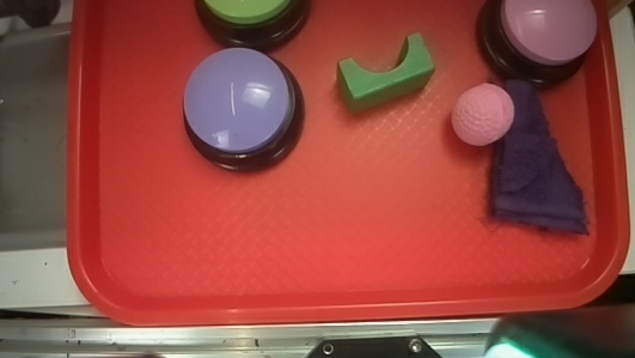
Please report the distance between the lens and the tray at x=335, y=292. ~29.4 centimeters
Judging by the image, how wide do you think the ball at x=482, y=114 is? ~4.2 centimeters
Can you measure the tray at x=335, y=292 to the pink button at x=545, y=17? ~24.5 centimeters
